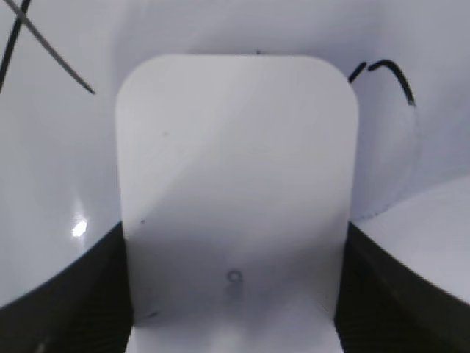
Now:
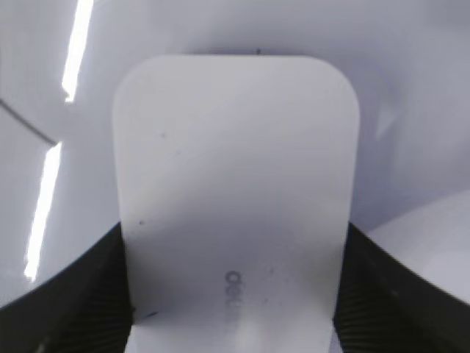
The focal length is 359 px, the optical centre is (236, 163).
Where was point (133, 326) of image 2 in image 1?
moved
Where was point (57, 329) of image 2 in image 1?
on the gripper
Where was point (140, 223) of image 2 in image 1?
moved
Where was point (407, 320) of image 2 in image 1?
on the gripper
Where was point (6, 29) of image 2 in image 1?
out of view
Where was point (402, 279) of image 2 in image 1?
on the gripper
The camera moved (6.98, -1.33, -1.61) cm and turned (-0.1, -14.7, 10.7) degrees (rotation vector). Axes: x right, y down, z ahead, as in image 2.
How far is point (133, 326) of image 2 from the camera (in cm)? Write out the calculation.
Match in image 1: it moved, so can't triangulate
Estimated depth ≈ 10.4 cm
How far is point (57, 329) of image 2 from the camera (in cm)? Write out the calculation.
Match in image 1: it moves with the camera, so can't triangulate
Estimated depth ≈ 6.2 cm
